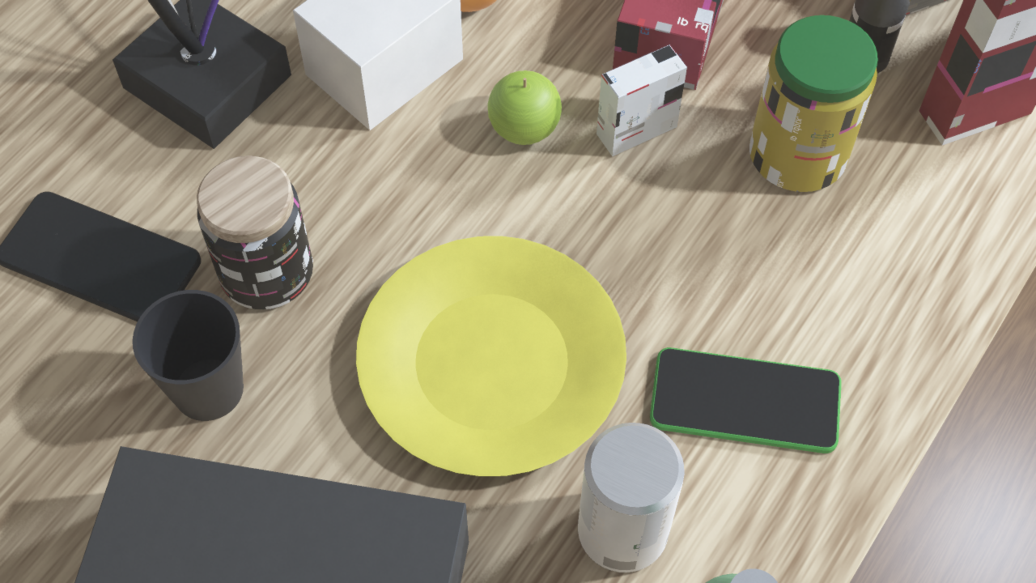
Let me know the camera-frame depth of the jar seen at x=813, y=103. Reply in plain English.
Roughly 111 cm from the viewpoint.

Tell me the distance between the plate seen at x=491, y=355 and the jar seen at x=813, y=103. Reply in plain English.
Just about 31 cm.

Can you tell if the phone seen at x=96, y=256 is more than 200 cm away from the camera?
No.

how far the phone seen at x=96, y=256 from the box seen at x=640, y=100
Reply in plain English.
Straight line: 46 cm.

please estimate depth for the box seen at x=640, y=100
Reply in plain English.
It's 118 cm away.

